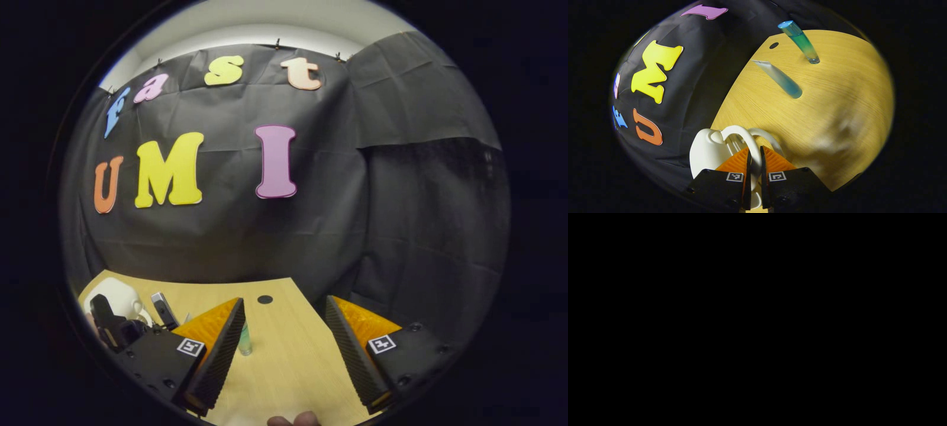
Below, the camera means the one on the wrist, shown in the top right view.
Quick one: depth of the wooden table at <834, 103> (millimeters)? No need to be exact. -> approximately 128 mm
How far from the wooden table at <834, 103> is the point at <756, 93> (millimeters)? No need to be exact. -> approximately 231 mm
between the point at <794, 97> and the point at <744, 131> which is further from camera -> the point at <794, 97>
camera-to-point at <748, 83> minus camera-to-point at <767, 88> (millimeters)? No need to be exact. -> approximately 92 mm
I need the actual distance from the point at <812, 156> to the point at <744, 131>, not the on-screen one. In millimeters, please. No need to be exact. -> approximately 129 mm
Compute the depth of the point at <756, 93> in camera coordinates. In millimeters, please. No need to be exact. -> approximately 304 mm
